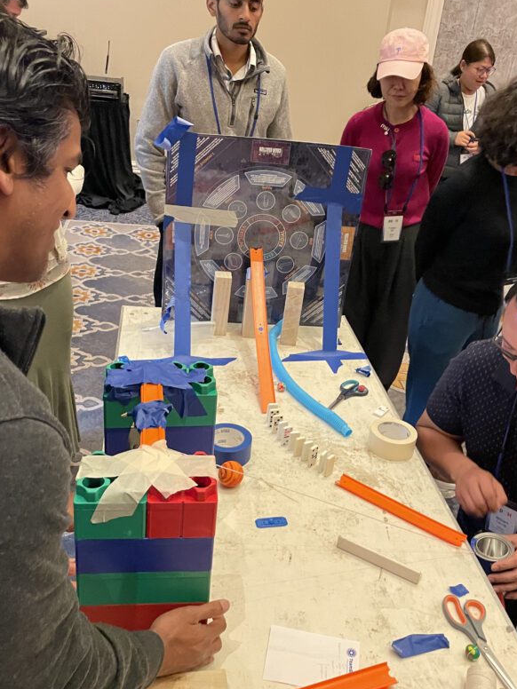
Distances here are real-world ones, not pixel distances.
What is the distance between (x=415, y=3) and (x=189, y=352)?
14.9ft

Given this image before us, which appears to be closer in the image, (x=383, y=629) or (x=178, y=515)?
(x=178, y=515)

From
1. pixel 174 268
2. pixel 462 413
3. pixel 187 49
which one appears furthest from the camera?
pixel 187 49

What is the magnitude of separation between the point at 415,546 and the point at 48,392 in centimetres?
104

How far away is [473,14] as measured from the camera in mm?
5024

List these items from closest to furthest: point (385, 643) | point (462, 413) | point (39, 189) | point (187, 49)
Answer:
point (39, 189) < point (385, 643) < point (462, 413) < point (187, 49)

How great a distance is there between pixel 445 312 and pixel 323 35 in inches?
149

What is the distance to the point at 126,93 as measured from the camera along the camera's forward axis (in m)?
5.25

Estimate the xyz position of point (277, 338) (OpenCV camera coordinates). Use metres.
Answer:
(0.06, -0.02, 1.91)

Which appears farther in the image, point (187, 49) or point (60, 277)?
point (187, 49)

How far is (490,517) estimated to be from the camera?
1.40m

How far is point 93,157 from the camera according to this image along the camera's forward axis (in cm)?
484

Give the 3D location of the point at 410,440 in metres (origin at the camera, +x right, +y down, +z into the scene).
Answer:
(0.34, 0.22, 1.43)

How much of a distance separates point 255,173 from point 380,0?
13.3 ft

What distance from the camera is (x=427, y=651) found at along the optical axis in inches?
39.2

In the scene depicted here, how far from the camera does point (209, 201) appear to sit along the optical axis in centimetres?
180

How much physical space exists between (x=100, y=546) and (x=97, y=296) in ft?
9.93

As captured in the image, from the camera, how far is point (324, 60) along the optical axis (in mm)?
5264

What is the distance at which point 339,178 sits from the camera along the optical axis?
184 centimetres

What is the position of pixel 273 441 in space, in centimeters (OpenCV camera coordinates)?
(3, 22, 147)

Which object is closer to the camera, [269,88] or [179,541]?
[179,541]

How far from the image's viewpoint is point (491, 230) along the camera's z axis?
6.83 feet

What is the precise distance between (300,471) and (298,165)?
0.89 m
